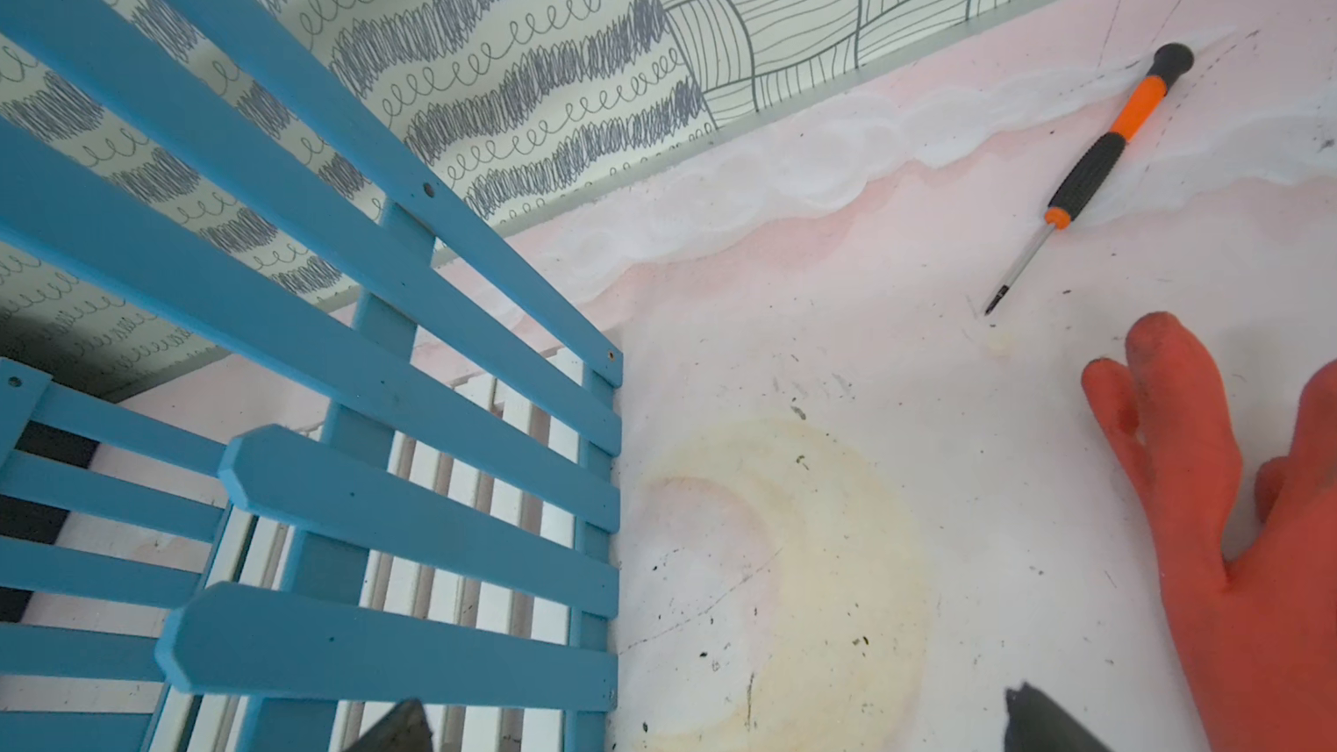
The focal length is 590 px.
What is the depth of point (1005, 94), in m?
0.309
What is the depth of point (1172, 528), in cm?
18.1
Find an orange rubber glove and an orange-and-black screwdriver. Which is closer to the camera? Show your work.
Orange rubber glove: pixel (1300, 625), depth ≈ 16.0 cm
Orange-and-black screwdriver: pixel (1171, 61), depth ≈ 26.2 cm
Comparison: 16.0 < 26.2
Closer to the camera: orange rubber glove
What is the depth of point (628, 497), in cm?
29.7
